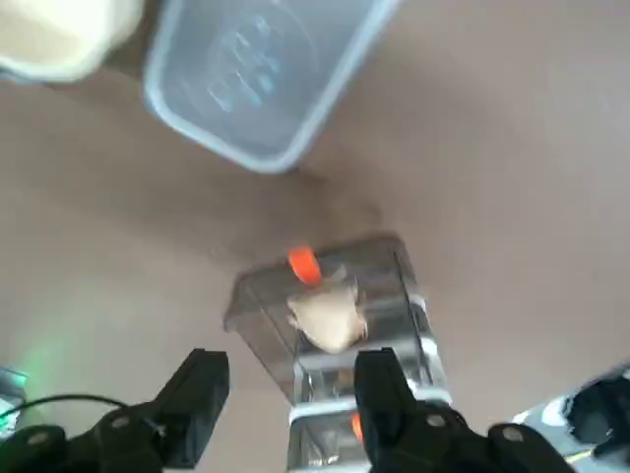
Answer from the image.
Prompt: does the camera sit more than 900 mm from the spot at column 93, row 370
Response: no

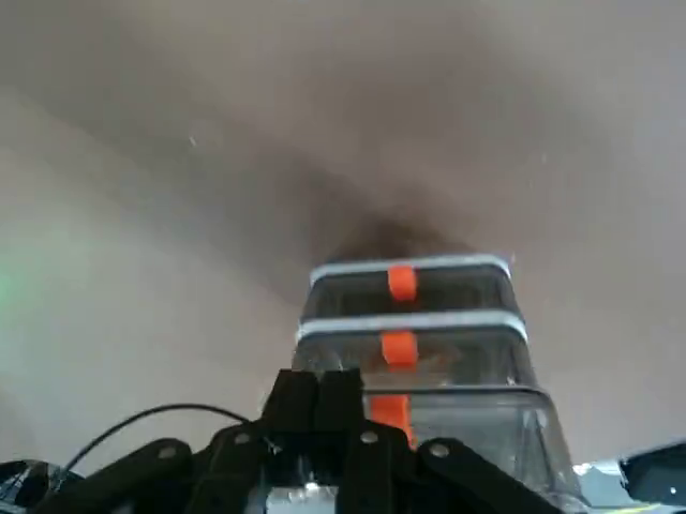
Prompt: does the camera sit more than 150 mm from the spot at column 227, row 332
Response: yes

